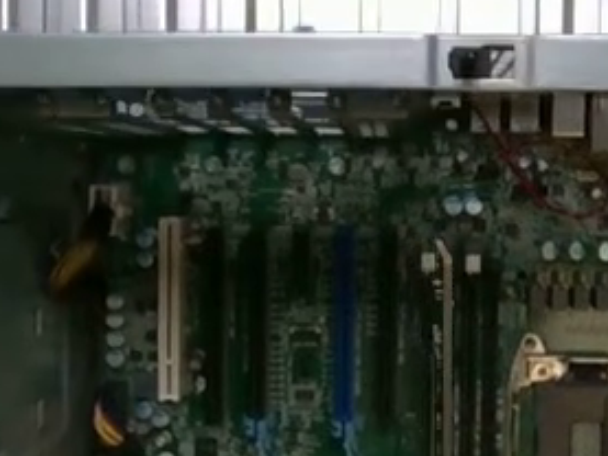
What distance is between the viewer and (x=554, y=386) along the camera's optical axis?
403mm

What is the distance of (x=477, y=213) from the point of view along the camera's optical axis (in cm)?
39.8

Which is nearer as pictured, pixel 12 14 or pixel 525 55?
pixel 525 55

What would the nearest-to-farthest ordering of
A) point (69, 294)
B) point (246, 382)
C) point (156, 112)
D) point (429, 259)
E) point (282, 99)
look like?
1. point (282, 99)
2. point (156, 112)
3. point (69, 294)
4. point (429, 259)
5. point (246, 382)

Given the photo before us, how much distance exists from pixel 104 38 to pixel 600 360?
0.27 metres

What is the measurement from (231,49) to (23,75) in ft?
0.21

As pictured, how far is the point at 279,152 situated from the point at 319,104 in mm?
116

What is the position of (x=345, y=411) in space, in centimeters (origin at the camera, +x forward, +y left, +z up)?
(40.6, -2.0, -8.6)

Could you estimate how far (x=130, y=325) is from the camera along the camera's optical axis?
423 millimetres

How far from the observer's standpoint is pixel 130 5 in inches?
17.23

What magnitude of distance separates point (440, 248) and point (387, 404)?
7.8 centimetres

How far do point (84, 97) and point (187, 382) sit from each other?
6.57 inches

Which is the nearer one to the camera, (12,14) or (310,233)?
(310,233)

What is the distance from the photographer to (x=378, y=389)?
412 mm

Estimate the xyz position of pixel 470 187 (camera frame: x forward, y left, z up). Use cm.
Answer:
(40.6, -8.0, 1.9)

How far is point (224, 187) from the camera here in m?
0.42

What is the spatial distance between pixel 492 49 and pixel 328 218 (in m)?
0.17

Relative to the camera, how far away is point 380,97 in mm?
294

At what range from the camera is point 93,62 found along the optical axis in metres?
0.27

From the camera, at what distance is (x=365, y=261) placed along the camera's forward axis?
41.3cm

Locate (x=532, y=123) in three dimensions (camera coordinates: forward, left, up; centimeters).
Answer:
(38.6, -10.4, 4.7)

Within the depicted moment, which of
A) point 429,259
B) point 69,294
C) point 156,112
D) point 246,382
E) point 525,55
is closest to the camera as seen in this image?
point 525,55

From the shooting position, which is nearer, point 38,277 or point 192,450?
point 38,277
